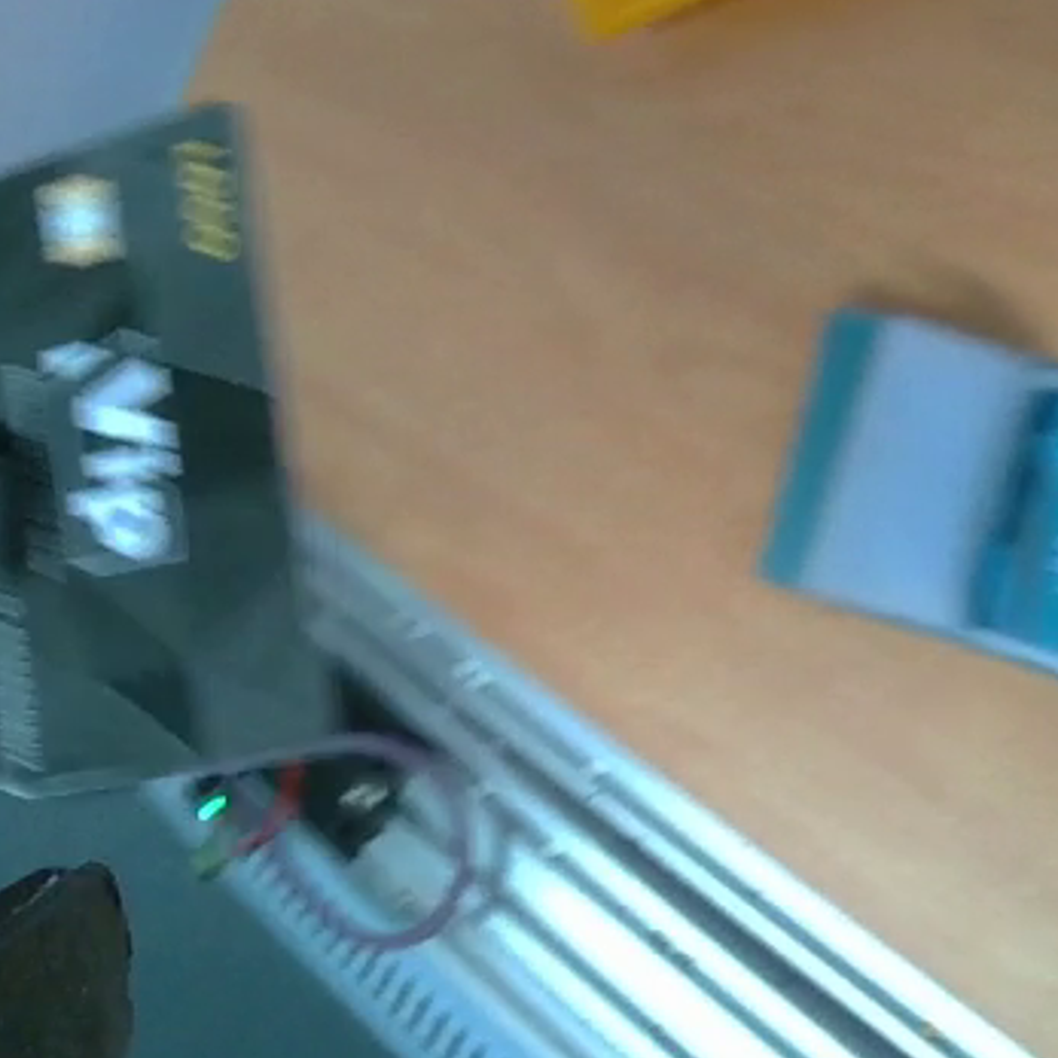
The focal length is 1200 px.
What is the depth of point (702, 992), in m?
0.457
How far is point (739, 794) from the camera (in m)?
0.459
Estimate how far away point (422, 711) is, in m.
0.536
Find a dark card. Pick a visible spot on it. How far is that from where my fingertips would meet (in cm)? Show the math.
Where the fingertips would meet: at (676, 931), depth ≈ 9.5 cm
Dark card: at (144, 644), depth ≈ 16.1 cm
Forward = object depth − fingertip depth = 16.1 − 9.5 = 6.6 cm
Right of the fingertips ≈ -7.1 cm
Down from the fingertips ≈ -1.5 cm
Total distance = √(forward² + right² + down²) = √(6.6² + (-7.1)² + (-1.5)²) = 9.8 cm
